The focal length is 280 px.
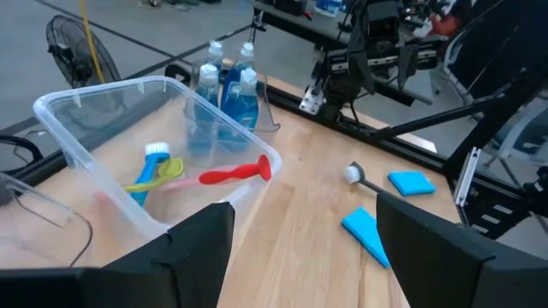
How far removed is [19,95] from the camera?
5.827 ft

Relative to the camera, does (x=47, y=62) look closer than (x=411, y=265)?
No

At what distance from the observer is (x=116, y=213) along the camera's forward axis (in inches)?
13.89

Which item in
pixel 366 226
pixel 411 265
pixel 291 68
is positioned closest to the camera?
pixel 411 265

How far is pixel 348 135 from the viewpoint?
2.520ft

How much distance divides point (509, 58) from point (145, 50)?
13.644 ft

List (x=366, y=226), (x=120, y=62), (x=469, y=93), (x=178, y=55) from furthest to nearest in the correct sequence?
(x=469, y=93) → (x=178, y=55) → (x=120, y=62) → (x=366, y=226)

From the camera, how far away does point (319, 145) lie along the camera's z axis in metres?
0.686

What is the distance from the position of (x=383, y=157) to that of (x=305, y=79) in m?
2.690

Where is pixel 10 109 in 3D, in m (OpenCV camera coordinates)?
(-1.607, -0.283, 1.661)

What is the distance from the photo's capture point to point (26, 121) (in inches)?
64.06

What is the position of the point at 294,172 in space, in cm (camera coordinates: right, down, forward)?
(3.9, 3.3, 58.2)

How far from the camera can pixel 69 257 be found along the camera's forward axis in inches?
13.16

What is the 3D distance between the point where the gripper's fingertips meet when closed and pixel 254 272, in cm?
31.5

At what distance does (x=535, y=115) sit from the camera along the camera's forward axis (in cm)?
210.9

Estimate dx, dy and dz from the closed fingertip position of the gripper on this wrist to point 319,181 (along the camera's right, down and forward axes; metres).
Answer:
(0.081, 0.034, 0.470)

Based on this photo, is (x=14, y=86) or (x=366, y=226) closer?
(x=366, y=226)

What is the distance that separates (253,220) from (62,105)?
0.303 m

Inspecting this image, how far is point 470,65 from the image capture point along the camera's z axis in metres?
3.824

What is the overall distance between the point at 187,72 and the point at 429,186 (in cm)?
66.7

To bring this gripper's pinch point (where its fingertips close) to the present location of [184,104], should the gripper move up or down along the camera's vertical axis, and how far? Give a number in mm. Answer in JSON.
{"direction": "up", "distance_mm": 100}

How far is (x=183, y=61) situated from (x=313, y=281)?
284.5 cm

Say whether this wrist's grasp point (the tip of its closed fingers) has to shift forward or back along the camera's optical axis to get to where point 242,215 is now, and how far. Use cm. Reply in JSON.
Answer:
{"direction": "forward", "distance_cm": 26.9}

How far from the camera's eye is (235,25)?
13.920 feet

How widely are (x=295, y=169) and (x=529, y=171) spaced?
296.5 cm

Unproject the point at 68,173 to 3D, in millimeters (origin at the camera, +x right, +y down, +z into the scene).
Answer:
(-320, 26, 424)

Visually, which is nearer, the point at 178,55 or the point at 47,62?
the point at 47,62
